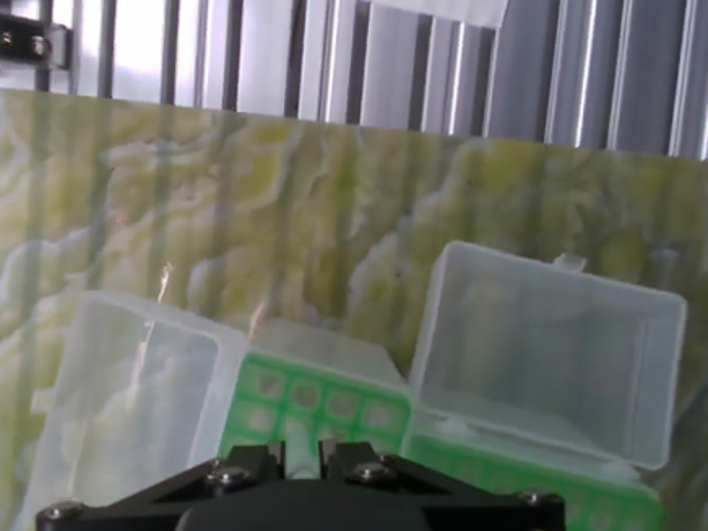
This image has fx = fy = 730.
Query: Which one is closer to the lens, pixel (315, 397) or pixel (341, 345), in this image?
Result: Pixel (315, 397).
Query: Which one is closer to the lens, pixel (442, 423) or pixel (541, 166), in this image?
Result: Pixel (442, 423).
Query: What is the direct line distance between pixel (442, 423) and pixel (315, 397)?
Result: About 2.6in.
Query: depth of pixel (182, 80)
Result: About 18.1in.
